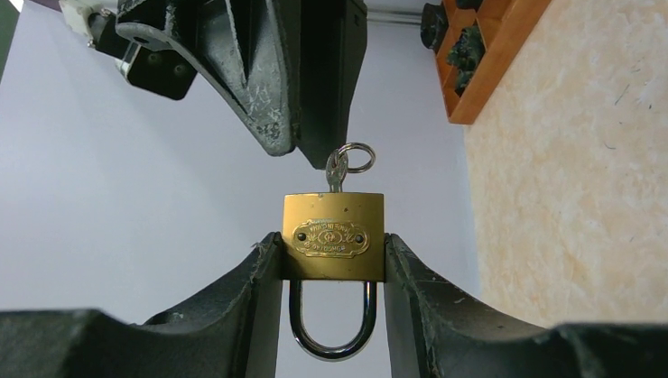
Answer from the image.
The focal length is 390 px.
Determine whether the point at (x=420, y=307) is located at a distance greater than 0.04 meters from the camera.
yes
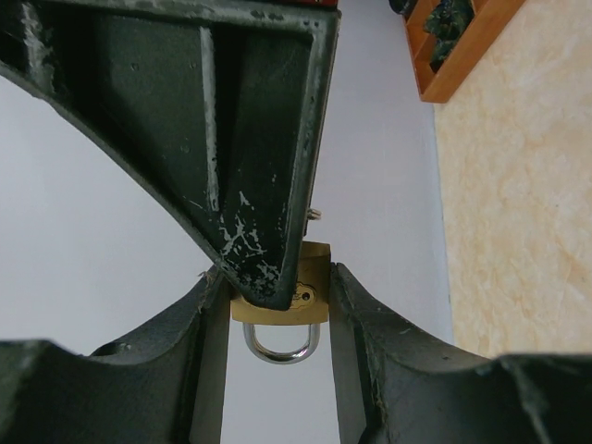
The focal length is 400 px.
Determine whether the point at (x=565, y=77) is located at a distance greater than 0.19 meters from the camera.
yes
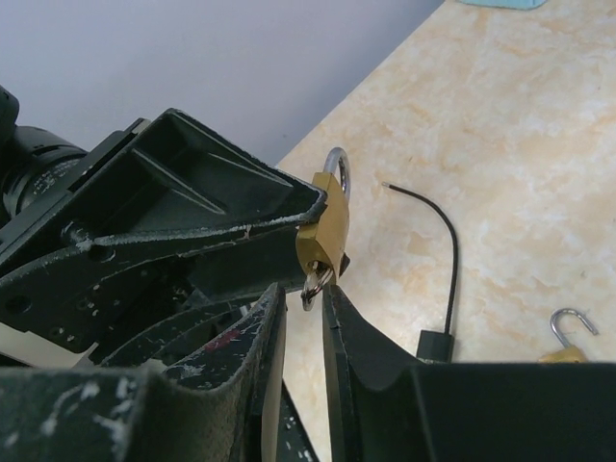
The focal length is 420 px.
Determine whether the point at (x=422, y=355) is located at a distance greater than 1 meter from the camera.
no
